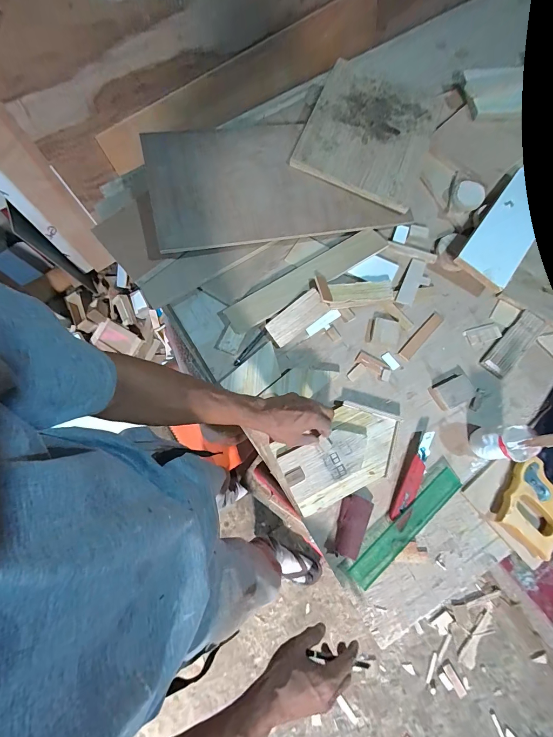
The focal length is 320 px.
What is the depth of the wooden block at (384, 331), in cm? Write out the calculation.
Edge pixels: (370, 331), (399, 331)
True span ≈ 5.9 cm
Apparent span = 399 − 370 = 29 px
Distance = focal length × true span / apparent span = 320 × 5.9 / 29 = 65.1 cm
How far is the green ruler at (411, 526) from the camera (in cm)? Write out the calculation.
Edge pixels: (454, 471), (353, 582)
True span ≈ 26.6 cm
Apparent span = √((454 − 353)² + (582 − 471)²) = 150 px
Distance = focal length × true span / apparent span = 320 × 26.6 / 150 = 56.7 cm
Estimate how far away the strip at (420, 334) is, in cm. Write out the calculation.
Edge pixels: (439, 314), (400, 359)
True span ≈ 12.3 cm
Apparent span = √((439 − 400)² + (359 − 314)²) = 60 px
Distance = focal length × true span / apparent span = 320 × 12.3 / 60 = 65.6 cm
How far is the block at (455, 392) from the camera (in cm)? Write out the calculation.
Edge pixels: (434, 401), (471, 383)
True span ≈ 8.0 cm
Apparent span = √((471 − 434)² + (401 − 383)²) = 41 px
Distance = focal length × true span / apparent span = 320 × 8.0 / 41 = 62.4 cm
